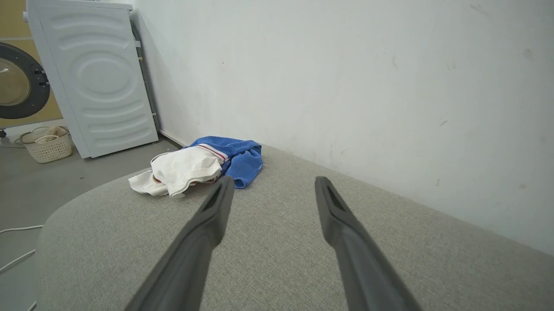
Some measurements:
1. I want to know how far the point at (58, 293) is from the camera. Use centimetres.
23.6
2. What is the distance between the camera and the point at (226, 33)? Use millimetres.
770
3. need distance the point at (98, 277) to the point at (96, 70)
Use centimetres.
140.0
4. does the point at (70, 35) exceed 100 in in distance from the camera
No.
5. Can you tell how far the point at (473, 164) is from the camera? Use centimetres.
38.9
